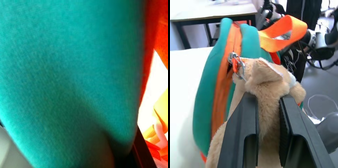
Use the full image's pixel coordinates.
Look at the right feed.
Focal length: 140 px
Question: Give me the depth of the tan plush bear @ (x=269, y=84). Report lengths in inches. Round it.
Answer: It's roughly 3 in from the lens.

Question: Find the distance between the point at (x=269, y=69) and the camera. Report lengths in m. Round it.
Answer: It's roughly 0.08 m from the lens.

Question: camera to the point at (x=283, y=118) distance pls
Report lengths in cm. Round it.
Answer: Close to 7 cm.

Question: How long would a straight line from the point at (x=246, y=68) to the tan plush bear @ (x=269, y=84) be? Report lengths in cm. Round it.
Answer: My estimate is 2 cm.

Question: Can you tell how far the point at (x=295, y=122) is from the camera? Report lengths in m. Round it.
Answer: Approximately 0.06 m.

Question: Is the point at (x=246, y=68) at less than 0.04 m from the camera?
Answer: No

